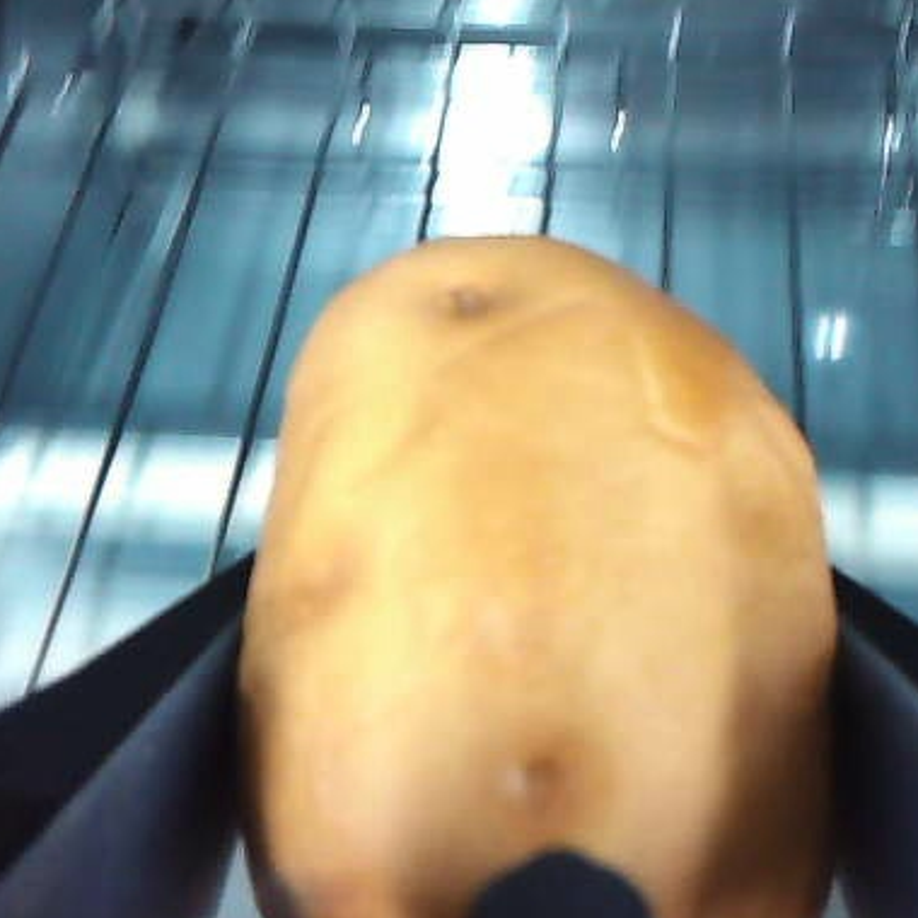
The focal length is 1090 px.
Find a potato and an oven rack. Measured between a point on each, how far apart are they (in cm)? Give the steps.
Potato: at (542, 593), depth ~ 8.5 cm
Oven rack: at (479, 146), depth ~ 30.3 cm
Gap across the image ~ 8.0 cm
Depth gap = 30.3 - 8.5 = 21.8 cm
Distance = sqrt(gap across the image**2 + depth gap**2) = sqrt(8.0**2 + 21.8**2) = 23.2 cm
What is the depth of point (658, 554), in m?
0.089
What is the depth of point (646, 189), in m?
0.294
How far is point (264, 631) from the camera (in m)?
0.094
